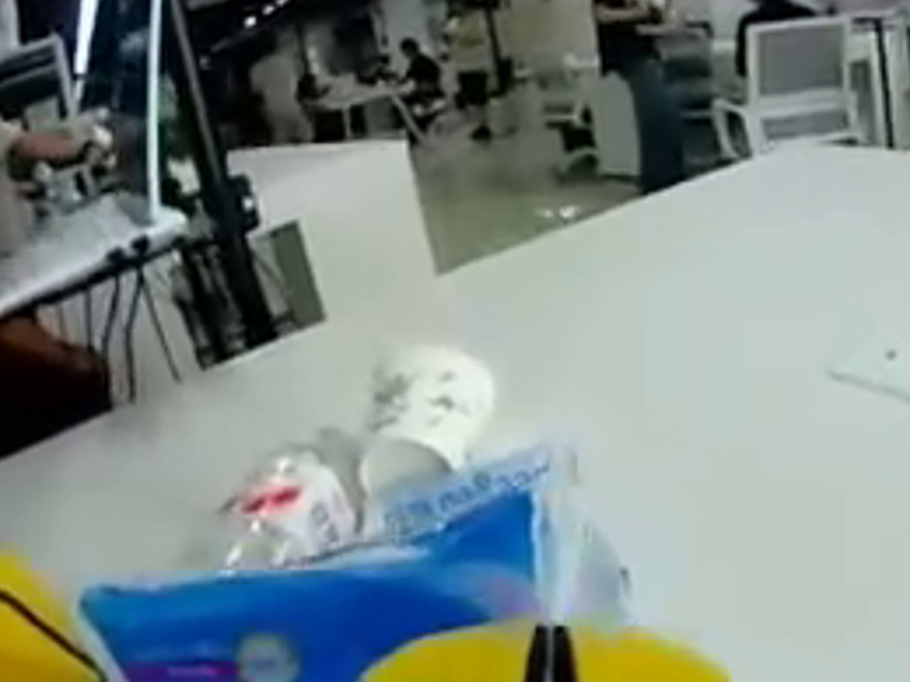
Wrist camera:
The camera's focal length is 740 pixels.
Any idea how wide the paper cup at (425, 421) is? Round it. about 6 cm
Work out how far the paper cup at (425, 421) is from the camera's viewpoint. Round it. about 37 cm
